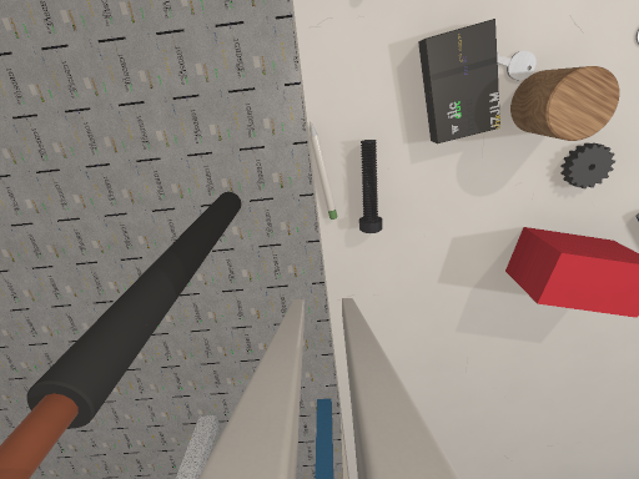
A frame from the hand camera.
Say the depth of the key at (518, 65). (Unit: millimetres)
317mm.
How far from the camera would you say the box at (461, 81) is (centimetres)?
30.5cm.
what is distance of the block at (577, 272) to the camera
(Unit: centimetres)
32.9cm.
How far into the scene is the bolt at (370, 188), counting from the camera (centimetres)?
34.9cm.
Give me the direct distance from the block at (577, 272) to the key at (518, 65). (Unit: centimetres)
20.1cm.
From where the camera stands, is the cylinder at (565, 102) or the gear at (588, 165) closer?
The cylinder.
